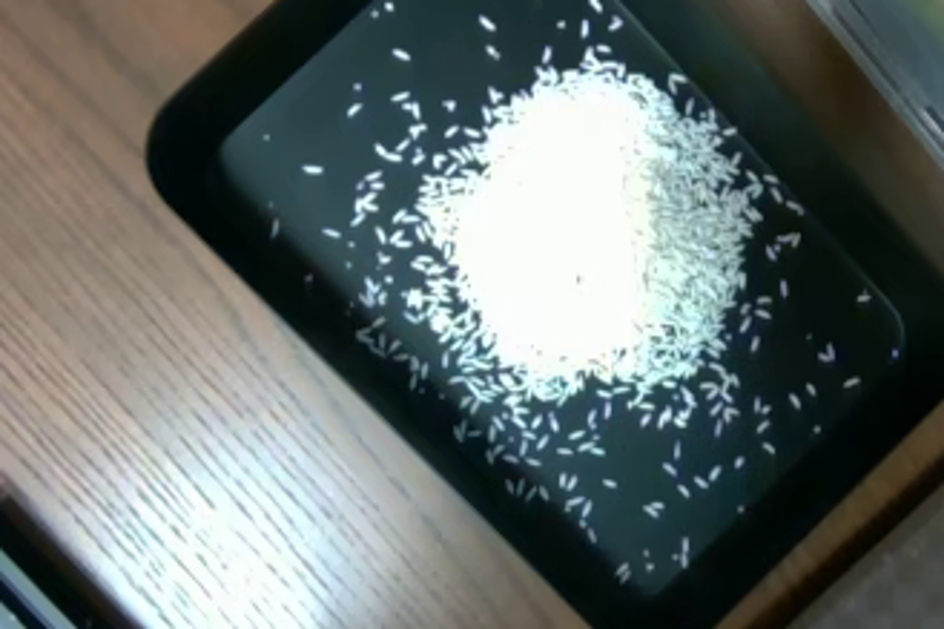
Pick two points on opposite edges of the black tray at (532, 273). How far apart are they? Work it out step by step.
Real size ~ 20.4 cm
Edge pixels: (384, 419), (751, 58)
Size in the image = sqrt((751 - 384)**2 + (419 - 58)**2) = 515 px
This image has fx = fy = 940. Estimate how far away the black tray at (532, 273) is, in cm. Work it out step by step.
Depth = focal length * real size / size in the image = 940 * 20.4 / 515 = 37.2 cm
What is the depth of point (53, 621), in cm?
34.7
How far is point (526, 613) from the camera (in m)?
0.380
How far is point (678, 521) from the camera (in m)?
0.382
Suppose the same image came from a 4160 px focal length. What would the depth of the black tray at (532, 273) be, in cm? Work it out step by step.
Depth = focal length * real size / size in the image = 4160 * 20.4 / 515 = 164.8 cm
